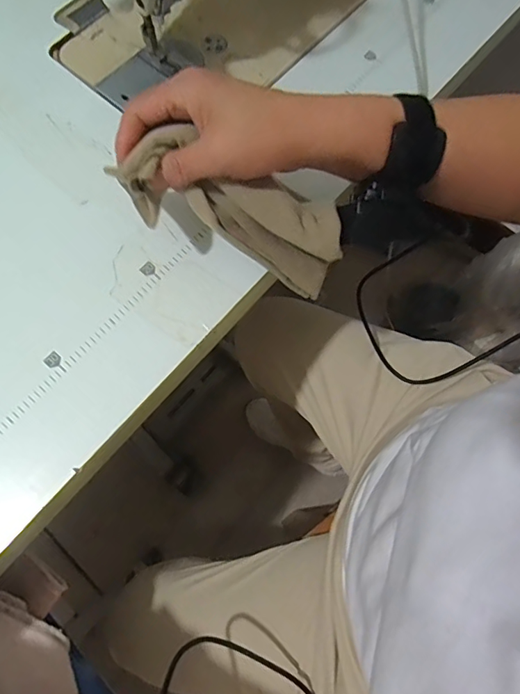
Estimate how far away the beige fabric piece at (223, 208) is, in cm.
33.0
